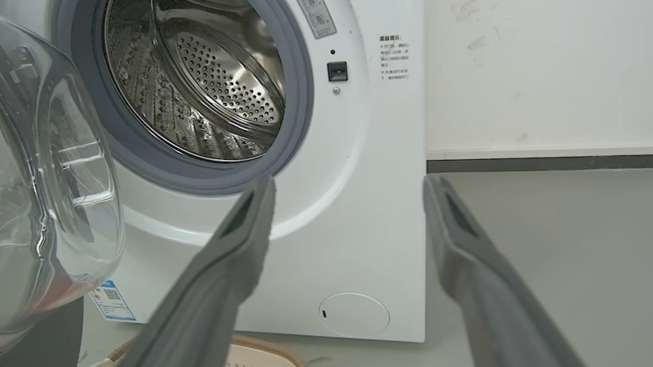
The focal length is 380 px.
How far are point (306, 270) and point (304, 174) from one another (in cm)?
16.3

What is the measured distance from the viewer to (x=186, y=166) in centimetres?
58.2

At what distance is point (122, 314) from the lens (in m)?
0.741

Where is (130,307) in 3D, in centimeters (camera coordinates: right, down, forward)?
(-36.8, 23.3, 72.2)

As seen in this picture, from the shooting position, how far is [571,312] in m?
0.669

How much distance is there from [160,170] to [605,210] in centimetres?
97.9

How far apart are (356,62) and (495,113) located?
2.352 feet

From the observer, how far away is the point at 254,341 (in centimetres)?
53.5

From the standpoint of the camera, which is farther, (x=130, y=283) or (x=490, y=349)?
(x=130, y=283)

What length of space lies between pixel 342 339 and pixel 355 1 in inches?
22.36

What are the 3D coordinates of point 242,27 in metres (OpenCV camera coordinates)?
(-0.182, -0.336, 0.796)

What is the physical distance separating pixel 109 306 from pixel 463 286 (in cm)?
81.2

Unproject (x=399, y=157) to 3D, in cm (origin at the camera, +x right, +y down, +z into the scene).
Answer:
(8.7, -3.1, 44.8)

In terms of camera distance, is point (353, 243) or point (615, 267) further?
point (615, 267)

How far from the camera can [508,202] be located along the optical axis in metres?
0.960

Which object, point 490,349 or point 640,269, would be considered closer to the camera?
point 490,349

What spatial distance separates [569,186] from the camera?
0.973 m

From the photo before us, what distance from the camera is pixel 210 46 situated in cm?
82.8

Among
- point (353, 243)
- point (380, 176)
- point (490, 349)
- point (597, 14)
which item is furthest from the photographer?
point (597, 14)

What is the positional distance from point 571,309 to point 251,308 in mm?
580

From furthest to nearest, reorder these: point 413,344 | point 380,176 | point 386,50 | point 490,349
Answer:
point 413,344, point 380,176, point 386,50, point 490,349

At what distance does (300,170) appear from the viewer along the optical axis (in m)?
0.508

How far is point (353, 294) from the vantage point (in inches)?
23.41
